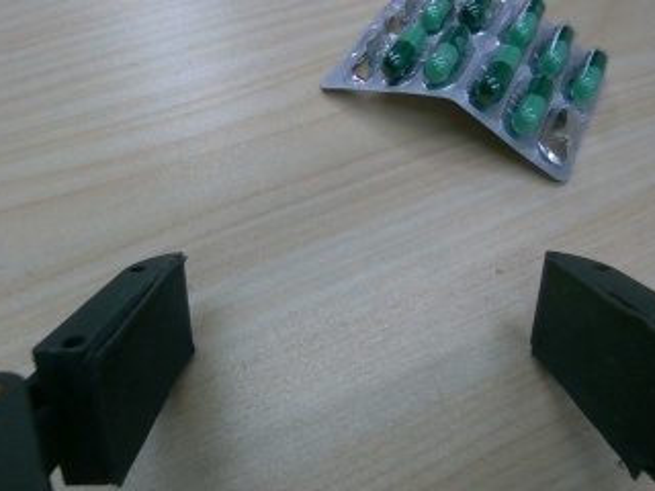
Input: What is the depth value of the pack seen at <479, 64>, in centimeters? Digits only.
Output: 12.7
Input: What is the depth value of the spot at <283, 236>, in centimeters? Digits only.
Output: 11.8
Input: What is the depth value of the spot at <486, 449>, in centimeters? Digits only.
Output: 9.3
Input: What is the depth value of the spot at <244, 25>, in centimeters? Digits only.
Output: 16.0
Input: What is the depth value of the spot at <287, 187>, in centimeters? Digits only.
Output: 12.5
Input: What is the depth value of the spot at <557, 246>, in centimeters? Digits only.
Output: 11.7
